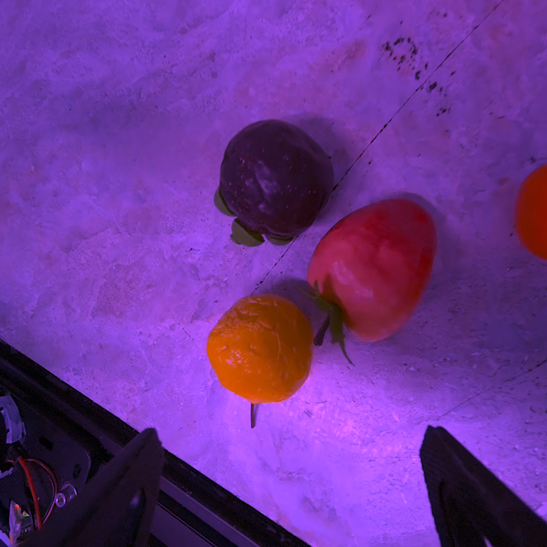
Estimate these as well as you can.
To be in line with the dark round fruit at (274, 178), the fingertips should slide 0.2 inches left.
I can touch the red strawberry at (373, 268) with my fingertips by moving 1.5 inches right, 1.0 inches up and 2.4 inches forward.
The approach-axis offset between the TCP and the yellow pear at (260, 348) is 2.1 inches.
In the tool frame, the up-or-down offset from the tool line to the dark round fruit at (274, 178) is 2.3 inches up.
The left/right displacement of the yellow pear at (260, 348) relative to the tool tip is 0.5 inches left.
